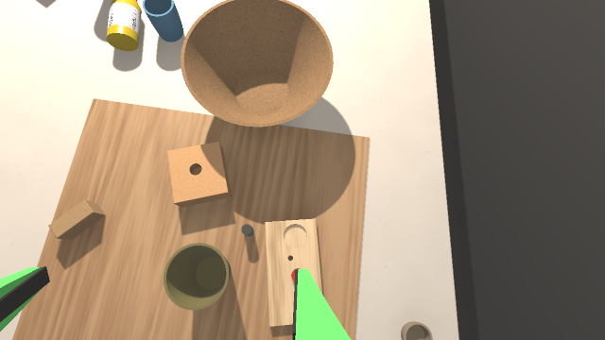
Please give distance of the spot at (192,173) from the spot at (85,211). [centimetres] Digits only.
14.5
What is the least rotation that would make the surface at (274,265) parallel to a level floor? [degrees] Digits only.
0
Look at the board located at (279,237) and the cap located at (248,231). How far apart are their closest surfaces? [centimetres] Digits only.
1.7
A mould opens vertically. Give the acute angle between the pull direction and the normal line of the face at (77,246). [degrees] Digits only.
0
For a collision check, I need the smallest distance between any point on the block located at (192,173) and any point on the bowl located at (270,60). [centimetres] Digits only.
4.1
